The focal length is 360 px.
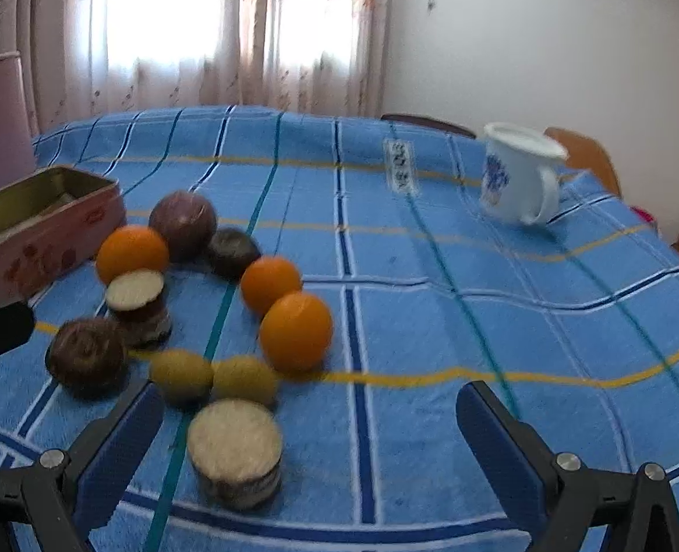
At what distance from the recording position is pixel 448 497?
118 mm

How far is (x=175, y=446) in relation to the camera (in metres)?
0.124

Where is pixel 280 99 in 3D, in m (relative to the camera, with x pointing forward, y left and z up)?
(1.621, 0.281, 0.888)

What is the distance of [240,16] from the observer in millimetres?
1140

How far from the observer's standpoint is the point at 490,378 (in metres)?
0.166

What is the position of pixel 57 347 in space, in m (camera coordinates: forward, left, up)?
(0.125, 0.130, -0.034)

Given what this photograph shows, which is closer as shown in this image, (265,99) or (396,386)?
(396,386)

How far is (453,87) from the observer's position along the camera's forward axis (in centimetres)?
213.0

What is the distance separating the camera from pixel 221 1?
1072mm

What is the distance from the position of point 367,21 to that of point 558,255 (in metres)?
2.253

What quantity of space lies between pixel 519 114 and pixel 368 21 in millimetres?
1156

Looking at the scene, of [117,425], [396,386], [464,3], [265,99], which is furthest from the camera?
[464,3]

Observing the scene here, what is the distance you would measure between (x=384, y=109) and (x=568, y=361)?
2574 mm

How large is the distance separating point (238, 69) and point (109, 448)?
5.087 ft

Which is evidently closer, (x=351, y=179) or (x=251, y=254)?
(x=251, y=254)

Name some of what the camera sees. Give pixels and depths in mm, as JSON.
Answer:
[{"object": "white mug", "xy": [519, 175], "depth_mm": 328}]

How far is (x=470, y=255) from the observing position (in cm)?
28.3

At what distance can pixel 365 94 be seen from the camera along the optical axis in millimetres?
2202
